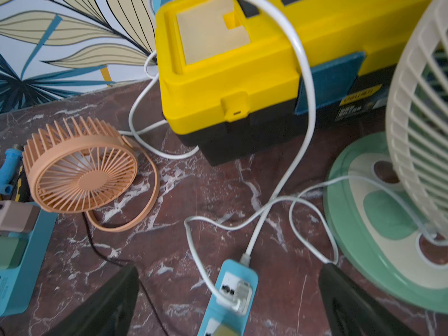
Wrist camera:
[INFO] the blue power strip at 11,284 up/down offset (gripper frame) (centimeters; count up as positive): -18.8
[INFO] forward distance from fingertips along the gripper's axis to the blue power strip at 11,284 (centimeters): 11.5
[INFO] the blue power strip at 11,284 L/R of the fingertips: left
